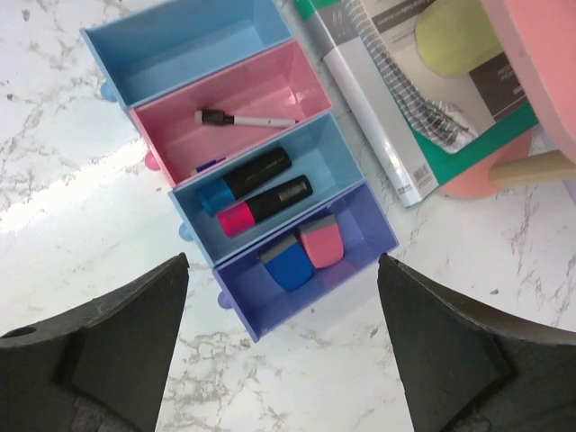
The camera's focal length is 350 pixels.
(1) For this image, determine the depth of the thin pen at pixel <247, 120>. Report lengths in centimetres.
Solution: about 37.7 cm
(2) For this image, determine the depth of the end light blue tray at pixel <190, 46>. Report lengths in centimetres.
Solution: about 37.3 cm
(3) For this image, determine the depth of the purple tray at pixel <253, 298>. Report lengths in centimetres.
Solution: about 38.0 cm
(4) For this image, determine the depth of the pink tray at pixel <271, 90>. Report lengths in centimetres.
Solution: about 39.2 cm
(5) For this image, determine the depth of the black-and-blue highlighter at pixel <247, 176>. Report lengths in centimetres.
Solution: about 36.6 cm
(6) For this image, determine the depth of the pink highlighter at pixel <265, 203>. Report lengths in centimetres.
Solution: about 36.9 cm
